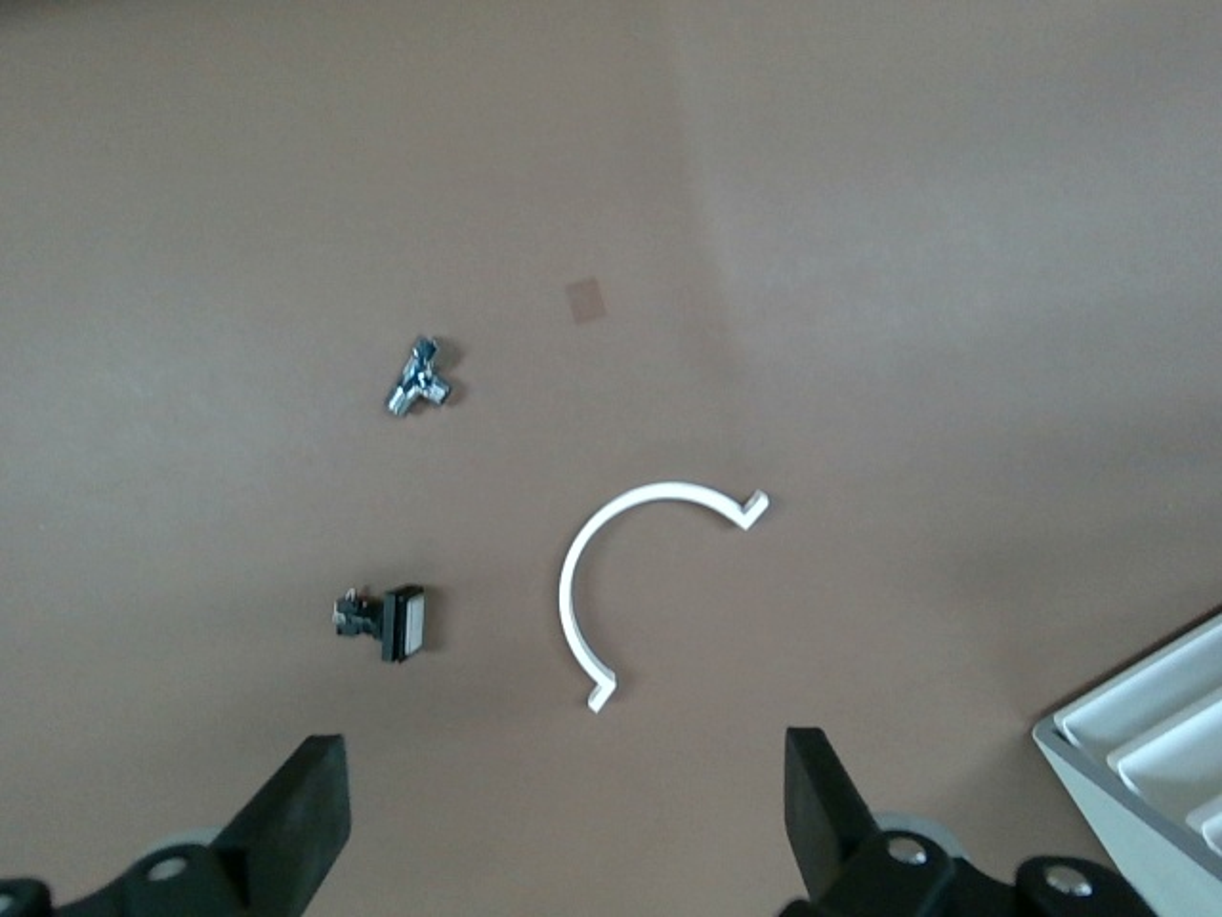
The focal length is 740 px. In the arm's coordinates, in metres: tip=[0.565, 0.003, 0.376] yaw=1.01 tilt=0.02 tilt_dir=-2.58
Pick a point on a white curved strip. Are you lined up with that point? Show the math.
White curved strip: at (680, 491)
Where the gripper would land: (613, 513)
Gap right in the picture: about 0.048 m
Gap up in the picture: about 0.015 m
Picture right, in the arm's axes = (cos(yaw), sin(yaw)) = (cos(1.01), sin(1.01)) = (0.532, 0.847)
Picture up, in the arm's axes = (-sin(yaw), cos(yaw)) = (-0.847, 0.532)
Move = gap right * picture right + gap up * picture up = 0.048 * (0.532, 0.847) + 0.015 * (-0.847, 0.532) = (0.013, 0.049) m
New position = tip + move = (0.565, 0.003) + (0.013, 0.049) = (0.578, 0.052) m
Length of the move = sqrt(0.013^2 + 0.049^2) = 0.051 m
Lined up (within 0.02 m)? 0.051 >= 0.02, so no
